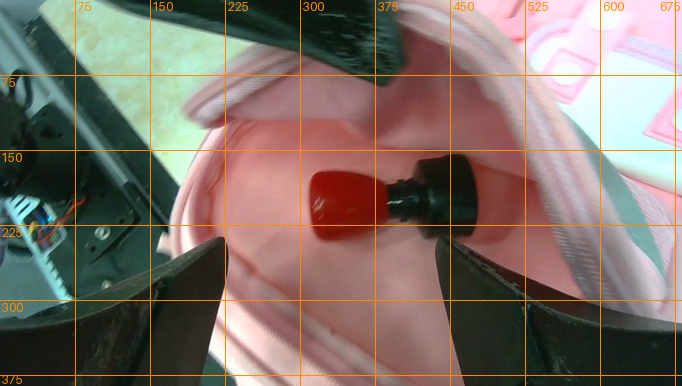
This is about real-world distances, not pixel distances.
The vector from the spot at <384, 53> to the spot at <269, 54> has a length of 3.5 cm.
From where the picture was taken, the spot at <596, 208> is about 9.1 cm away.
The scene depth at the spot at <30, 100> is 42.5 cm.
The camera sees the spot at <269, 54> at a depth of 10.5 cm.
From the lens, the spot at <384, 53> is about 9.6 cm away.
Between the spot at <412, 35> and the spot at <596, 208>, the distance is 7.1 cm.
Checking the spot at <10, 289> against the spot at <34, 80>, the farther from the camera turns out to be the spot at <34, 80>.
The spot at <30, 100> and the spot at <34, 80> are 2.7 cm apart.
